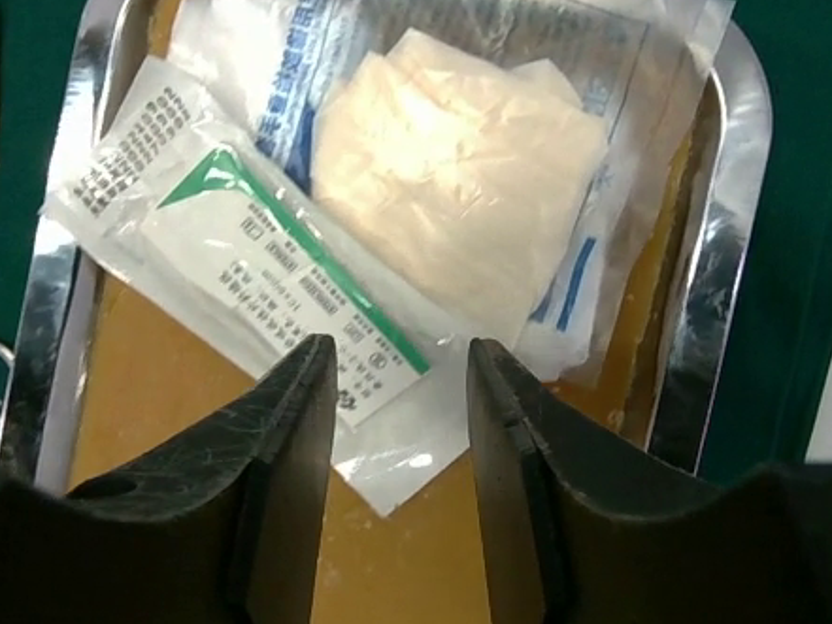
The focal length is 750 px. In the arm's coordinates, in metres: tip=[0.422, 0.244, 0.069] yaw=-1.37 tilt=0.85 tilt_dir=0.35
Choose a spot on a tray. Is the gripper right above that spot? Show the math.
Tray: at (683, 334)
Spot straight below the gripper: (418, 316)
Gap right in the image ≈ 0.068 m
Gap up in the image ≈ -0.004 m
Image right, in the arm's axes = (cos(yaw), sin(yaw)) = (cos(-1.37), sin(-1.37)) = (0.199, -0.980)
Image up, in the arm's axes = (-sin(yaw), cos(yaw)) = (0.980, 0.199)
Move = gap right * image right + gap up * image up = 0.068 * (0.199, -0.980) + (-0.004) * (0.980, 0.199) = (0.010, -0.067) m
Target = tip + move = (0.422, 0.244) + (0.010, -0.067) = (0.432, 0.177) m
Distance to move = sqrt(0.010^2 + (-0.067)^2) = 0.068 m
Lined up (within 0.02 m)? 0.068 >= 0.02, so no
